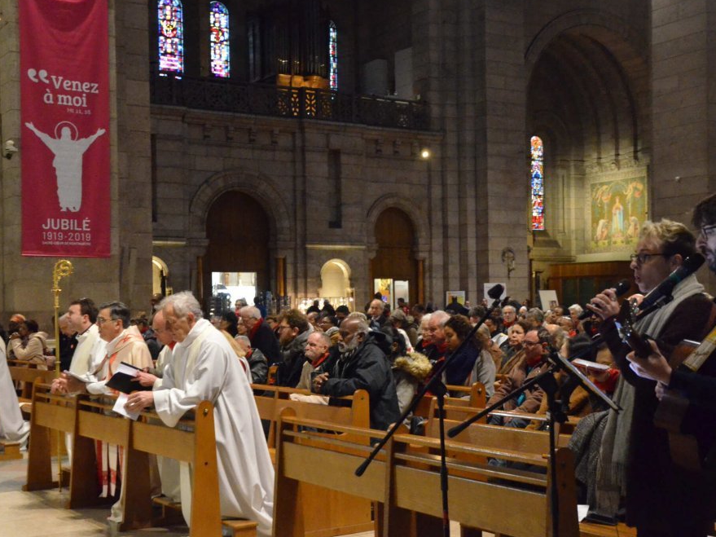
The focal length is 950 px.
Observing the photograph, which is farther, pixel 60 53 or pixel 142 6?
pixel 142 6

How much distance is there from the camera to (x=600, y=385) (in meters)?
4.36

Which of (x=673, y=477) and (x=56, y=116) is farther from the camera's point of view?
(x=56, y=116)

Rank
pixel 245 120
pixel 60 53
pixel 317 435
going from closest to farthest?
pixel 317 435
pixel 60 53
pixel 245 120

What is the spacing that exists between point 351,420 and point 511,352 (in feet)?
13.5

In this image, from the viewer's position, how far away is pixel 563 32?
2831 cm

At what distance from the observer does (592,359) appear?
236 inches

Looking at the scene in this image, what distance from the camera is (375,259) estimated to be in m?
25.3

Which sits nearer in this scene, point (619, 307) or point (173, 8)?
point (619, 307)

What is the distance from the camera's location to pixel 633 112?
31317 millimetres

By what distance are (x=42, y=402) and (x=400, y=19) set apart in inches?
812

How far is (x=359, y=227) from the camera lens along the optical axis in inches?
958

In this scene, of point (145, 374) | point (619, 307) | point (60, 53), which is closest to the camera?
point (619, 307)

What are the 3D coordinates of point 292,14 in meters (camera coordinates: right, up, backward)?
(-1.70, 6.63, -24.87)

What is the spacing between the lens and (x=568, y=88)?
107ft

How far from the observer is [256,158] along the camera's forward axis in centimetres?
2331

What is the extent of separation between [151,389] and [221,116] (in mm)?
16532

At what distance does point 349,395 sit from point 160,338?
4.64 feet

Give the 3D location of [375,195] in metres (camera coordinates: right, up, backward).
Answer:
(0.44, 1.91, -24.78)

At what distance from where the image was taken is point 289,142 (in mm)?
23742

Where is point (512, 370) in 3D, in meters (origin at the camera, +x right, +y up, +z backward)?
(1.19, -0.78, -7.34)

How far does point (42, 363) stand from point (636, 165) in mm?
24042

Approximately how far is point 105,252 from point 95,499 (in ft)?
17.4
